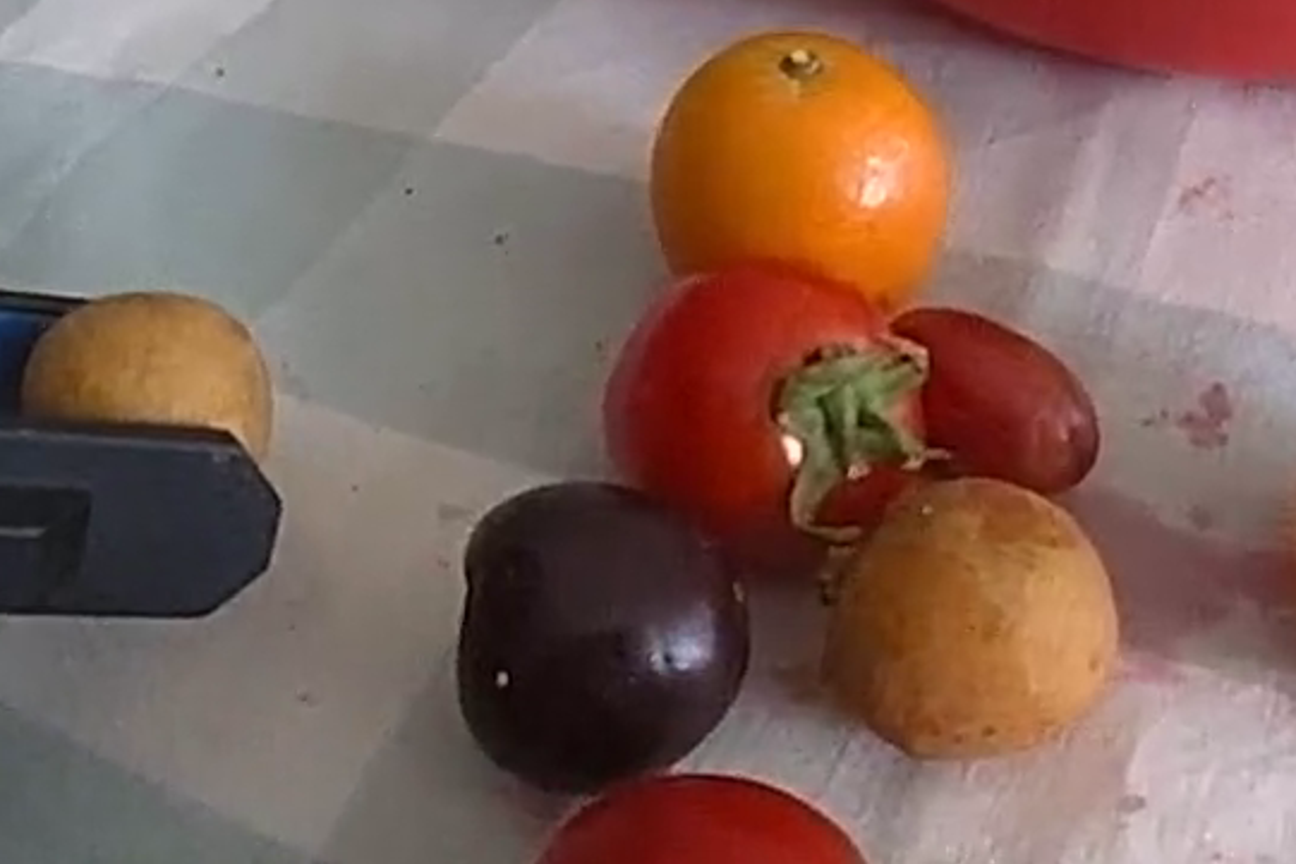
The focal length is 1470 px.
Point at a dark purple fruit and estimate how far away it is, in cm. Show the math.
Pixel: (602, 637)
Opposite edges: (459, 628), (750, 654)
Apparent size = √((750 − 459)² + (654 − 628)²) = 292 px
Physical size ≈ 2.7 cm
Depth = focal length × physical size / apparent size = 1470 × 2.7 / 292 = 13.6 cm
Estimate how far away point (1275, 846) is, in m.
0.13
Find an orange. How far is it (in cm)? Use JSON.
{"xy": [798, 171], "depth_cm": 15.8}
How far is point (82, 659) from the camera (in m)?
0.16
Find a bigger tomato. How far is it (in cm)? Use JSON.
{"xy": [751, 415], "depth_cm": 14.3}
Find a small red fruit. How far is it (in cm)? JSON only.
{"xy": [1002, 403], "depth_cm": 15.4}
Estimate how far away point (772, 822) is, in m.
0.12
